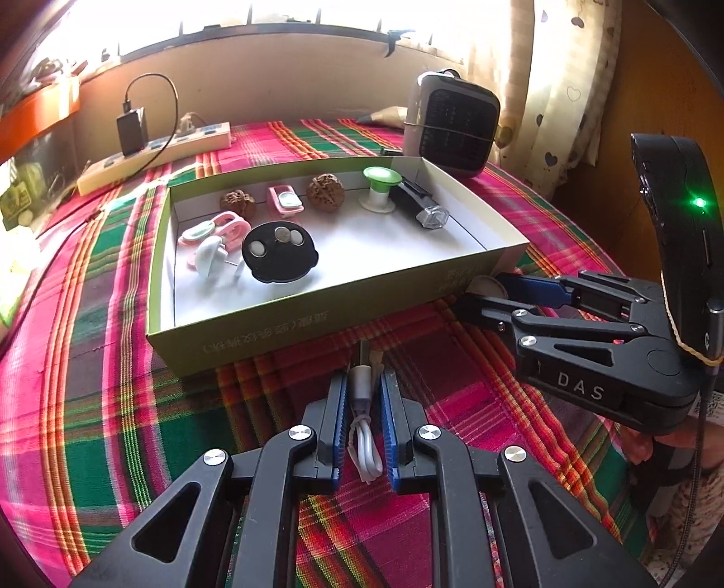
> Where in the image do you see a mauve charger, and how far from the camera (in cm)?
Not visible.
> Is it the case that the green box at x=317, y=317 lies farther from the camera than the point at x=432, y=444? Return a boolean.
True
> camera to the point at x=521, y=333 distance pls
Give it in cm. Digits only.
11.1
